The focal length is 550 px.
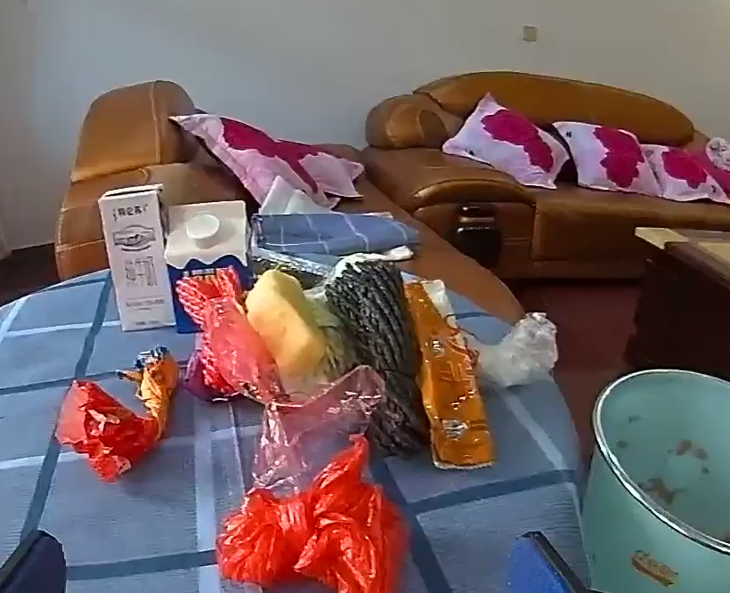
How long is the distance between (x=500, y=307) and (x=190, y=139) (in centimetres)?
98.0

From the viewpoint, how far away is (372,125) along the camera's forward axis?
8.561ft

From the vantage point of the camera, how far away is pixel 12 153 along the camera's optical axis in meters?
2.261

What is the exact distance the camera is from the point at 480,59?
2737 mm

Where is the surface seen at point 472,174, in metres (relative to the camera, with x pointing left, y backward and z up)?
(-0.407, -2.012, 0.464)

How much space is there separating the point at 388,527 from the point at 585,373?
5.112ft

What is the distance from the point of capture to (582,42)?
2.818 meters

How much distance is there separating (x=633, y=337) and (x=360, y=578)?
167.9 cm

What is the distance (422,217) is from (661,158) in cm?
146.2

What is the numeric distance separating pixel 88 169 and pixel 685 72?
140.94 inches

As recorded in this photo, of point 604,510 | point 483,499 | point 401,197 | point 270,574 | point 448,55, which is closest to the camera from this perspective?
point 270,574

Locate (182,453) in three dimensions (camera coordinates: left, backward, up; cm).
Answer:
(11.5, -32.3, -9.8)

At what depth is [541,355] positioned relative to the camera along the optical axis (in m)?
0.362

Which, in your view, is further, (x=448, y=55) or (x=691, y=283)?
(x=448, y=55)

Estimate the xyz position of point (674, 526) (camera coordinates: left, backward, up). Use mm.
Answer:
(-195, -277, -129)

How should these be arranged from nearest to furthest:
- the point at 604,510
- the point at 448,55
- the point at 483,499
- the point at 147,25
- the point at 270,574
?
the point at 270,574 → the point at 483,499 → the point at 604,510 → the point at 147,25 → the point at 448,55

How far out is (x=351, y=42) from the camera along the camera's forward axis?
2560 millimetres

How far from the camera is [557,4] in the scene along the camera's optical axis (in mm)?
2713

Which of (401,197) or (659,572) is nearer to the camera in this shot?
(659,572)

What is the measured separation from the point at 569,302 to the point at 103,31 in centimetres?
240.4

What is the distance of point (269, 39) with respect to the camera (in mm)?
2460

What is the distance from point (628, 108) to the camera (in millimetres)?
2663
